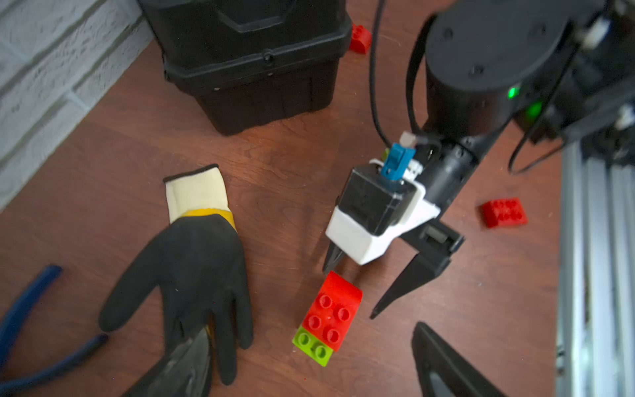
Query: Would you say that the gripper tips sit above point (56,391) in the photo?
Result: Yes
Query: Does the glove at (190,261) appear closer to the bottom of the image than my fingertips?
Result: No
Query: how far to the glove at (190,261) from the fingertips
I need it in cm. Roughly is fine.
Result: About 22 centimeters
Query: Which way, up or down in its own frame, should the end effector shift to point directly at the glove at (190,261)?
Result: Down
